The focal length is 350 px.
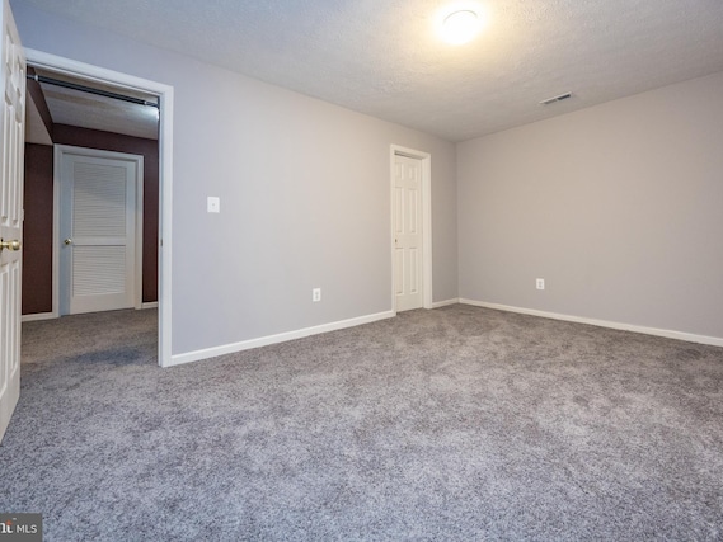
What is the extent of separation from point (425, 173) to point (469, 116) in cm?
89

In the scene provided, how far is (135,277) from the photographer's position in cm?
475

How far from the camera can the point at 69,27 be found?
84.0 inches

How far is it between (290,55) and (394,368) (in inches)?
94.4

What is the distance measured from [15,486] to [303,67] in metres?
2.92

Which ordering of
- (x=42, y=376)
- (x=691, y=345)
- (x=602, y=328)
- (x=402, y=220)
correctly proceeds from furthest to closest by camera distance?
(x=402, y=220) > (x=602, y=328) > (x=691, y=345) > (x=42, y=376)

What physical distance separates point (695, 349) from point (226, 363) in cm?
366

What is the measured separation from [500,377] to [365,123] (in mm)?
2867

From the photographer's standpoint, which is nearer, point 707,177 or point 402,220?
point 707,177

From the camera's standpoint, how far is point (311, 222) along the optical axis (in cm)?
330

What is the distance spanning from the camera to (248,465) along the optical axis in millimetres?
1340

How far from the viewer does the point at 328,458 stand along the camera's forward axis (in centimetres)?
138

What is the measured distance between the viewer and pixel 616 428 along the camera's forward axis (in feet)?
5.29

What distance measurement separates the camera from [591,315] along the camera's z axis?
368cm

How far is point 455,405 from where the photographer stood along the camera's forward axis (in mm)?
1838

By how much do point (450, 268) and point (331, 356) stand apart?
2707 millimetres

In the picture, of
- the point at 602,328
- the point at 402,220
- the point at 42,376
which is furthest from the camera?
the point at 402,220

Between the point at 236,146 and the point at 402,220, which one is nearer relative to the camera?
the point at 236,146

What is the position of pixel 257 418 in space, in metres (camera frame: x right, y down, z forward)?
(-0.51, 0.73, 1.71)

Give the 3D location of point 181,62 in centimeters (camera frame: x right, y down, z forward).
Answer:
(-132, -153, 254)

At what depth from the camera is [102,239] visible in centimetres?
451

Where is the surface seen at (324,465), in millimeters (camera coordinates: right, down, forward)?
(-143, 750, 1341)
